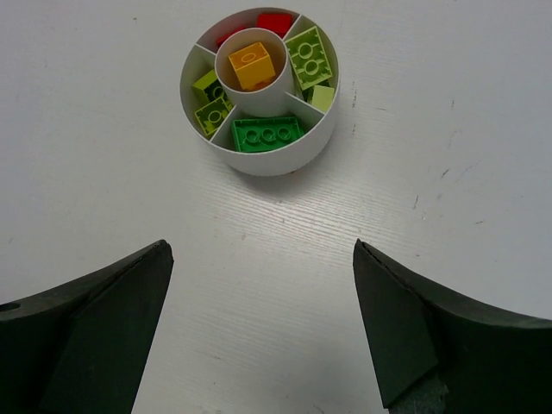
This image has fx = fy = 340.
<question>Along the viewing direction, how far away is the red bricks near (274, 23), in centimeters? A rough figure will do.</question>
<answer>Roughly 31 cm</answer>
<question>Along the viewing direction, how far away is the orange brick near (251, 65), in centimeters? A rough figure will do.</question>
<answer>Roughly 28 cm</answer>
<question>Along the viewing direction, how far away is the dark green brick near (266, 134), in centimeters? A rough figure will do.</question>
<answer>Roughly 32 cm</answer>
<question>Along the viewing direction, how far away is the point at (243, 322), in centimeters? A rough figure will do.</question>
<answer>Roughly 35 cm</answer>
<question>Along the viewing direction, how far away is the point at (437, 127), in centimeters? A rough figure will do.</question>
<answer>Roughly 36 cm</answer>
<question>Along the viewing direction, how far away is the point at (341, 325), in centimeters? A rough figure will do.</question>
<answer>Roughly 34 cm</answer>
